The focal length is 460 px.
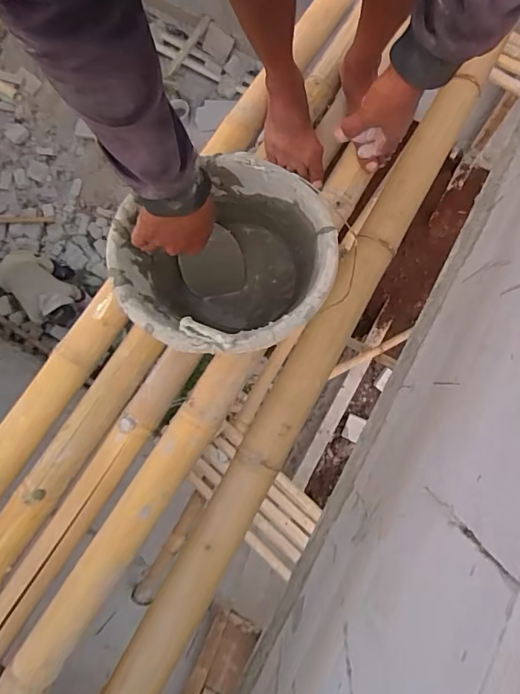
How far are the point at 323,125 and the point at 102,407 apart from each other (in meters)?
0.600

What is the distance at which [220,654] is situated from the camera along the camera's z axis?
95.53 inches

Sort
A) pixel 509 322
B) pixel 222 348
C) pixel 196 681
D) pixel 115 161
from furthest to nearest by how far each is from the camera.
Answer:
1. pixel 196 681
2. pixel 509 322
3. pixel 222 348
4. pixel 115 161

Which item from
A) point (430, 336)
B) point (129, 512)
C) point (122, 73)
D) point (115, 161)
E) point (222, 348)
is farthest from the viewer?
point (430, 336)

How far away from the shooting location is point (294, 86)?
2.278 feet

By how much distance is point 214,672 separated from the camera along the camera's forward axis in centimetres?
238.2

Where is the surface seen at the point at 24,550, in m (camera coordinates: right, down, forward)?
(-0.328, 0.273, 0.798)

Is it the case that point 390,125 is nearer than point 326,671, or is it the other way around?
point 390,125

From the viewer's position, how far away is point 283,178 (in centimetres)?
58.2

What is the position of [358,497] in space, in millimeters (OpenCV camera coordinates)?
(245, 338, 1175)

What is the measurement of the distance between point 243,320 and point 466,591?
1.491 feet

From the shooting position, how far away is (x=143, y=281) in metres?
0.649

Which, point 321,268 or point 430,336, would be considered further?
point 430,336

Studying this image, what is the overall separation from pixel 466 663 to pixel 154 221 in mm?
511

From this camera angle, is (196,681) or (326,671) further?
(196,681)

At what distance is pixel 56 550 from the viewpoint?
0.783 meters

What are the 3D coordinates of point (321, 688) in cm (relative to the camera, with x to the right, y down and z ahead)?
(10.0, 47.4, 77.7)

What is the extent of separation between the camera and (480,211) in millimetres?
1364

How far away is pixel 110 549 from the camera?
2.530 feet

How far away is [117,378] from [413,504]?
19.48 inches

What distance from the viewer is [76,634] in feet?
2.545

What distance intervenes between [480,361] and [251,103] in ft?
1.966

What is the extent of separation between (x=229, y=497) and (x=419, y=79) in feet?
2.353
